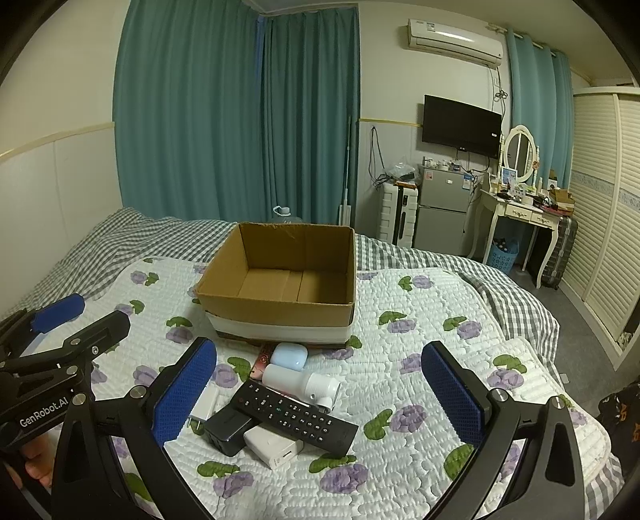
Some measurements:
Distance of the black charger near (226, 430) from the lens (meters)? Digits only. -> 0.216
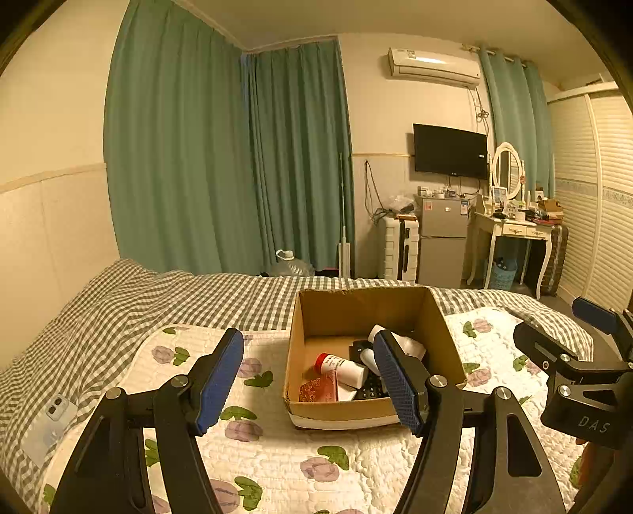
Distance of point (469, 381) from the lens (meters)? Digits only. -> 0.300
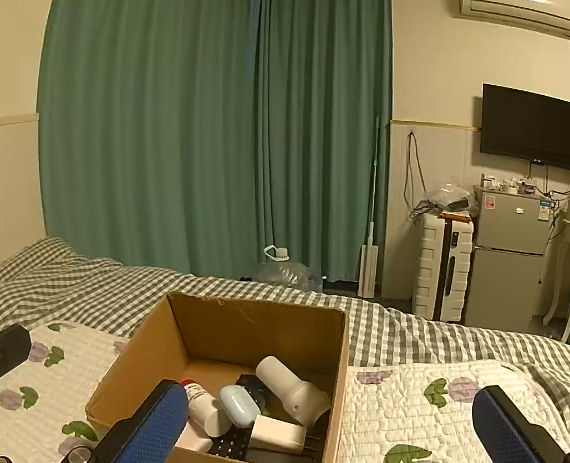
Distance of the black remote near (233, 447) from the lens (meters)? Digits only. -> 0.292
